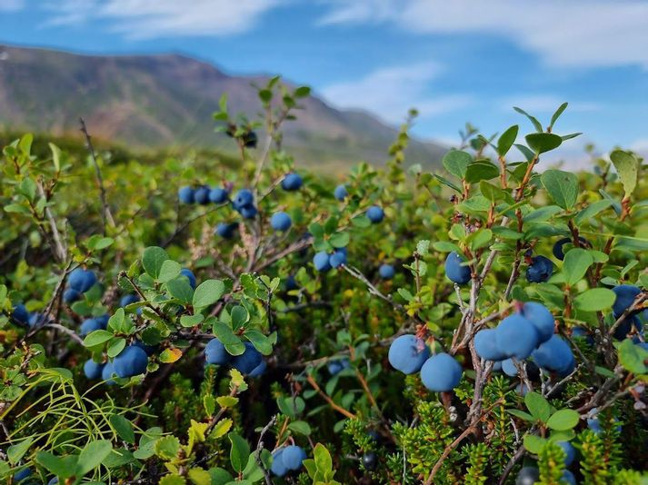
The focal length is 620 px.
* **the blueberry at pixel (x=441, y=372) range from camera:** 126 mm.
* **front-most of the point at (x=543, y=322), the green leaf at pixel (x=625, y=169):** The point at (x=543, y=322).
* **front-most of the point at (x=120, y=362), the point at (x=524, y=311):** The point at (x=524, y=311).
